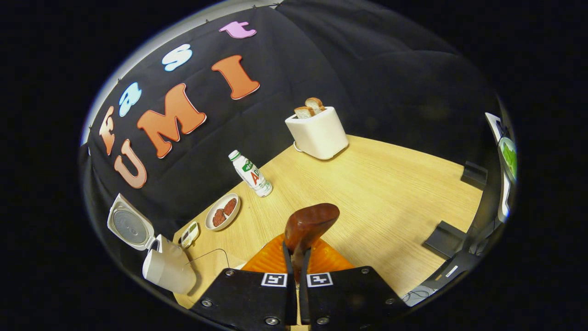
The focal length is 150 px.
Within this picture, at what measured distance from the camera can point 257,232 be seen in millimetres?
352

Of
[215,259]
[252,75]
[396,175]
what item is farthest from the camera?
[252,75]

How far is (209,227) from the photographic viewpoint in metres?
0.472

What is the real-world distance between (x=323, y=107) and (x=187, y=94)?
65.2 cm

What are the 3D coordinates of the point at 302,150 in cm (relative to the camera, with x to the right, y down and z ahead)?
(2.7, -7.8, 56.7)

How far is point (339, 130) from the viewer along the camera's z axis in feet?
1.353

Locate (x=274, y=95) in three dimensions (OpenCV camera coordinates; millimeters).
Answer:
(-107, -428, 673)

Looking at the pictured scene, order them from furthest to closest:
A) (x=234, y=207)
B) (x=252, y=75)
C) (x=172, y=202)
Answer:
(x=172, y=202) → (x=252, y=75) → (x=234, y=207)

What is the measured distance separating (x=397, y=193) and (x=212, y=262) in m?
0.551

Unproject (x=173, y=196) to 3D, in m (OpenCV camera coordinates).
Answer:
(-0.734, 0.189, 0.640)

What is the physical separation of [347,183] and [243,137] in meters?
0.578

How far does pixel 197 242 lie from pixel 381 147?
0.804 metres

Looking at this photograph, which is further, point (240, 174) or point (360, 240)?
point (240, 174)

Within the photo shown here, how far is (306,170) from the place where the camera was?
1.585ft

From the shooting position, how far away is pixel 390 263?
14.2 centimetres

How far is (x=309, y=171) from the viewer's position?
0.468 meters

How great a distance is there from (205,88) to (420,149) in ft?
3.893

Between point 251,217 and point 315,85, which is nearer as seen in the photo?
point 251,217

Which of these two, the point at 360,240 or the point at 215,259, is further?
the point at 215,259

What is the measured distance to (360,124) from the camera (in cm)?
85.8

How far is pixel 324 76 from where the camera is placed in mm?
713

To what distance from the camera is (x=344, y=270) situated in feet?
0.218

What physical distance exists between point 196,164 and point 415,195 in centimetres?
87.6
